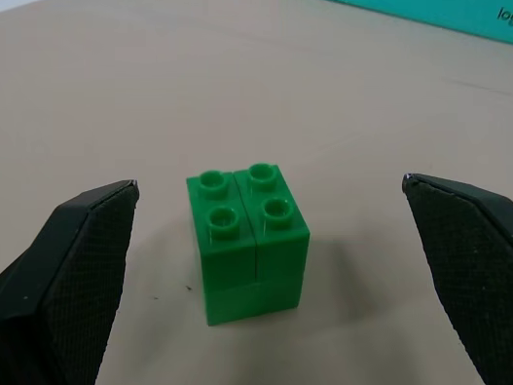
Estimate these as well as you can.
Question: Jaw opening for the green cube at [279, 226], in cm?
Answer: Best guess: 1.5 cm.

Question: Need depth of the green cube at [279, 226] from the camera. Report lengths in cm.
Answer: Estimated at 10.7 cm.

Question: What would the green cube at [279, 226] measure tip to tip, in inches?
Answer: It measures roughly 1.4 in.

